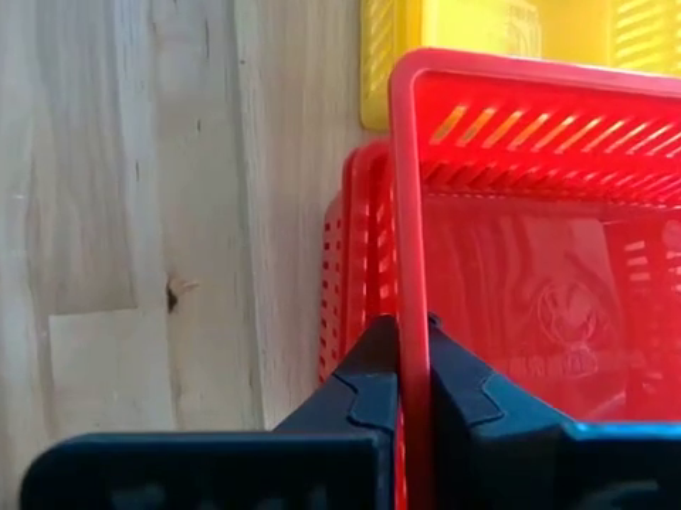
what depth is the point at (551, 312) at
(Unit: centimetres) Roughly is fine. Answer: Roughly 17 cm
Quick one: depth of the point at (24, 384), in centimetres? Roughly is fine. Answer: Roughly 19 cm
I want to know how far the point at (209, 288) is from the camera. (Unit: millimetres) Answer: Roughly 220 mm
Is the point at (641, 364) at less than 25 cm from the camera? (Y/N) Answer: Y
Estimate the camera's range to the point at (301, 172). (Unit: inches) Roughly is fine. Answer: Roughly 9 in
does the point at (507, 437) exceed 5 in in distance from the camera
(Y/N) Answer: N
